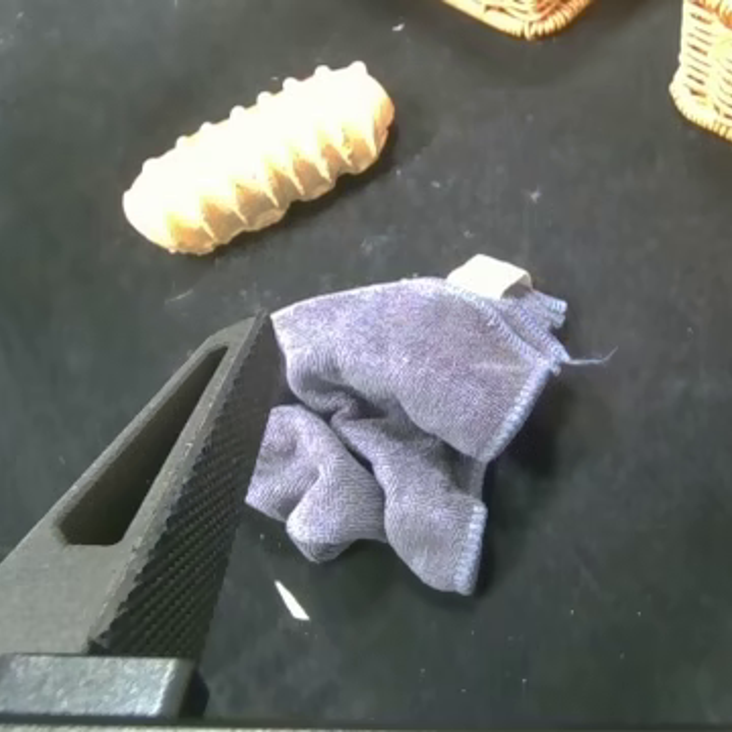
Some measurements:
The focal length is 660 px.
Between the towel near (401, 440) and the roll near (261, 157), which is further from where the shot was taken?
roll

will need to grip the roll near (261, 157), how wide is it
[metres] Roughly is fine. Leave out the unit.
0.06

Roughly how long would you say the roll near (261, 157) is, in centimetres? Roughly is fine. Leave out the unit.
15

